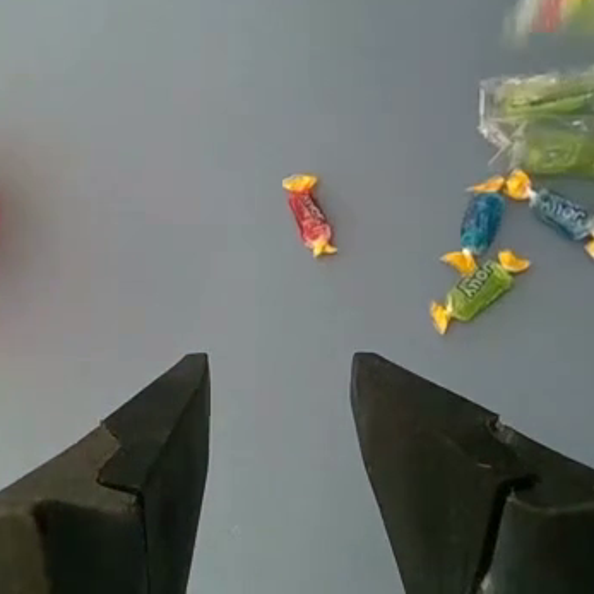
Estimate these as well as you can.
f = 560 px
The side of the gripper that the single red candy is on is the right.
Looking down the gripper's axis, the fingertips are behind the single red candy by 213 millimeters.
